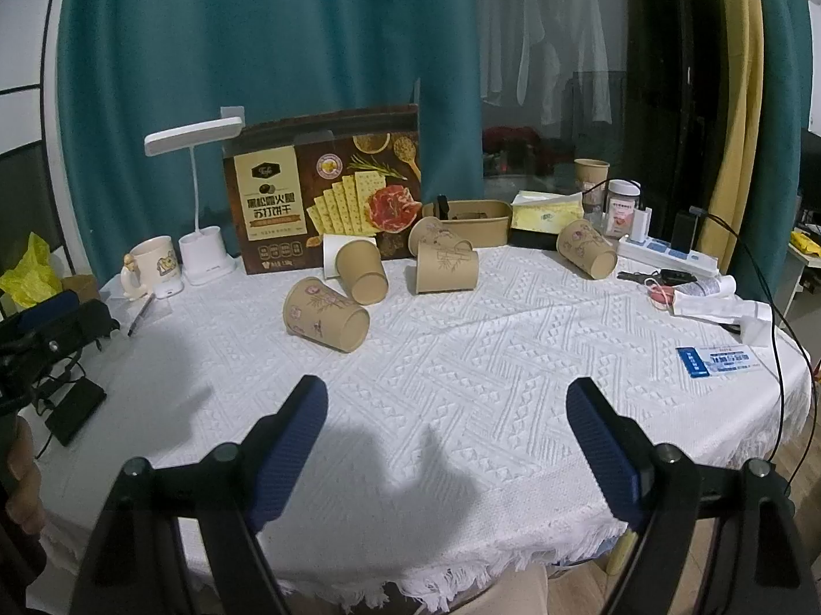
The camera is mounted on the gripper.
Relative to the power strip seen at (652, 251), is steering to the left a move away from or toward it?
Away from.
If a vertical line is drawn on the image halfway between the brown paper cup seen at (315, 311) and the power strip, is the brown paper cup to its right or left?
Left.
